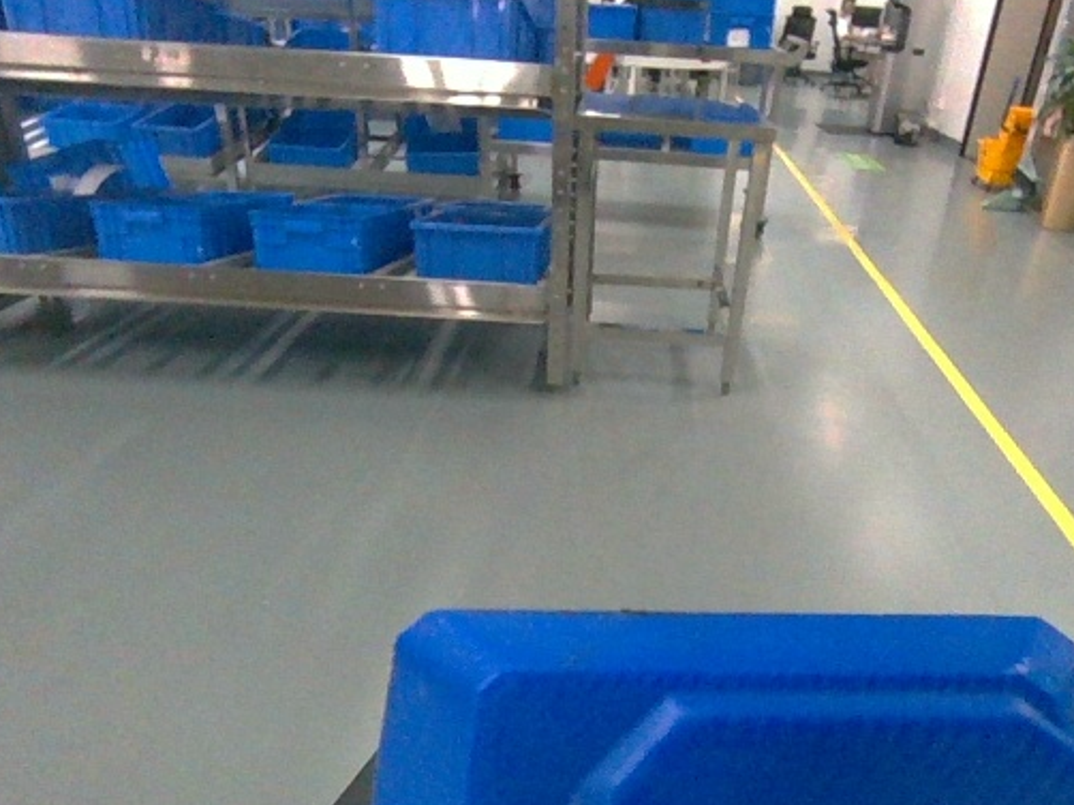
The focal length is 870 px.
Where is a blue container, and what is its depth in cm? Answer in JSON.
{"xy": [488, 240], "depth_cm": 231.3}
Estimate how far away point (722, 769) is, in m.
0.057
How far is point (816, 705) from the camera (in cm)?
6.1
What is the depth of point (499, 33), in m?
2.032
